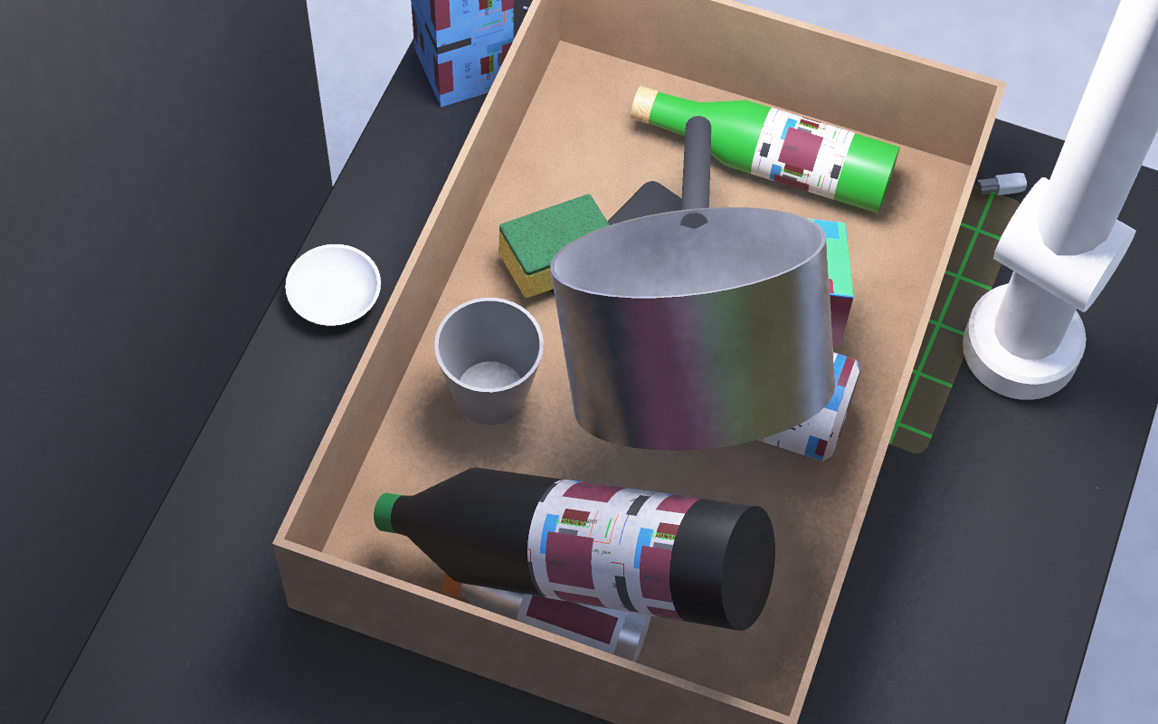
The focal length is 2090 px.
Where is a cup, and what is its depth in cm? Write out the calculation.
Location: (489, 357)
Edges: (464, 414), (505, 300)
Span in pixels = √((505 - 464)² + (414 - 300)²) = 121 px
Real span ≈ 9.8 cm
Distance from the camera = focal length · real span / span in pixels = 2090 · 9.8 / 121 = 169.3 cm
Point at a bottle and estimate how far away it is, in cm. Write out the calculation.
Location: (593, 544)
Edges: (565, 600), (582, 481)
Span in pixels = √((582 - 565)² + (600 - 481)²) = 120 px
Real span ≈ 8.6 cm
Distance from the camera = focal length · real span / span in pixels = 2090 · 8.6 / 120 = 149.8 cm
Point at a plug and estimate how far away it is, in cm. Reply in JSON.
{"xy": [1002, 184], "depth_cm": 182.2}
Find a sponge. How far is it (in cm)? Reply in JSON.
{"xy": [544, 239], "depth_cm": 174.0}
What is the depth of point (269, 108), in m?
2.150
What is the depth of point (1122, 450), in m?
1.714
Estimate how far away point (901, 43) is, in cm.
279.3
